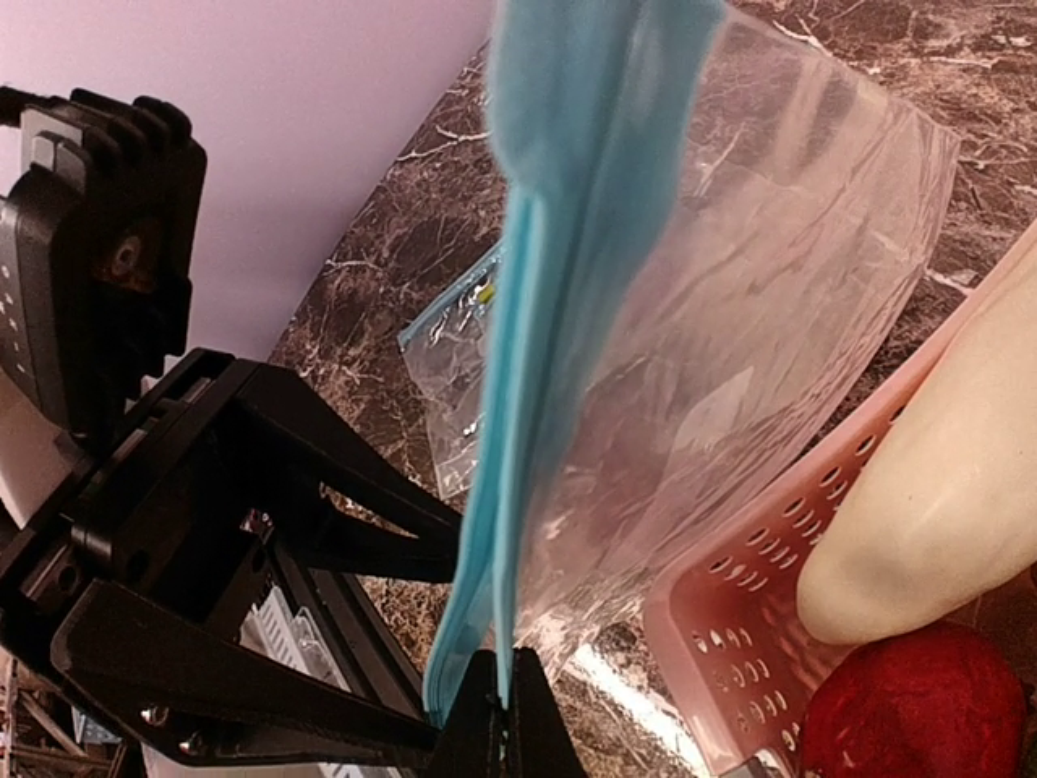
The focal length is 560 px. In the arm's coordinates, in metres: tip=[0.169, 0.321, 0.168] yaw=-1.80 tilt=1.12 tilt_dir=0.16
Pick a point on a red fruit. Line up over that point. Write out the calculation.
Red fruit: at (927, 704)
Spot straight below the gripper: (665, 671)
Gap right in the image ≈ 0.073 m
Gap up in the image ≈ -0.023 m
Image right, in the arm's axes = (cos(yaw), sin(yaw)) = (cos(-1.80), sin(-1.80)) = (-0.227, -0.974)
Image up, in the arm's axes = (-sin(yaw), cos(yaw)) = (0.974, -0.227)
Move = gap right × image right + gap up × image up = 0.073 × (-0.227, -0.974) + (-0.023) × (0.974, -0.227) = (-0.039, -0.066) m
New position = tip + move = (0.169, 0.321) + (-0.039, -0.066) = (0.130, 0.255) m
Distance to move = √((-0.039)² + (-0.066)²) = 0.077 m
Lined up already (within 0.02 m)? 0.077 ≥ 0.02, so no
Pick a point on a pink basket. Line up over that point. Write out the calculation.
Pink basket: at (742, 668)
Spot straight below the gripper: (665, 671)
Gap right in the image ≈ 0.014 m
Gap up in the image ≈ -0.002 m
Image right, in the arm's axes = (cos(yaw), sin(yaw)) = (cos(-1.80), sin(-1.80)) = (-0.227, -0.974)
Image up, in the arm's axes = (-sin(yaw), cos(yaw)) = (0.974, -0.227)
Move = gap right × image right + gap up × image up = 0.014 × (-0.227, -0.974) + (-0.002) × (0.974, -0.227) = (-0.005, -0.013) m
New position = tip + move = (0.169, 0.321) + (-0.005, -0.013) = (0.164, 0.308) m
Distance to move = √((-0.005)² + (-0.013)²) = 0.014 m
Lined up already (within 0.02 m)? 0.014 < 0.02, so yes
